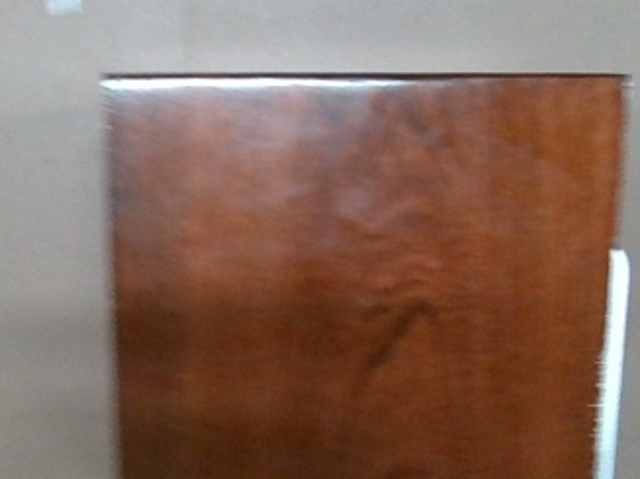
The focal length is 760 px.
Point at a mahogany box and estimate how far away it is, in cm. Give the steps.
Position in the image: (366, 390)
Endpoints: (116, 390), (597, 390)
Apparent size = 597 − 116 = 481 px
Real size ≈ 24.9 cm
Depth = focal length × real size ÷ apparent size = 760 × 24.9 ÷ 481 = 39.3 cm
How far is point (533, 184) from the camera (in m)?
0.375
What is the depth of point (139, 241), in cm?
37.4
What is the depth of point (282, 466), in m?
0.396
